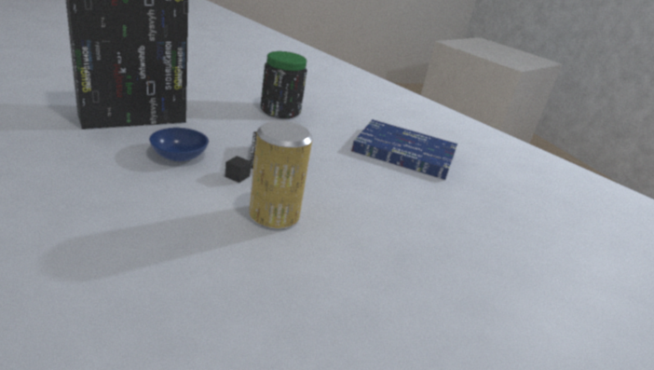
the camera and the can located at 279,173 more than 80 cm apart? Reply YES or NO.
NO
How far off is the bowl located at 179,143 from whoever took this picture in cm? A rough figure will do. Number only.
74
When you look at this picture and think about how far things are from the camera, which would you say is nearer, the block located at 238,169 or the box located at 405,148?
block
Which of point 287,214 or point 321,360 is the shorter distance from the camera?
point 321,360
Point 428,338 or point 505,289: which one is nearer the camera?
point 428,338
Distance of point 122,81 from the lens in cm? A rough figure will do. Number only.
73
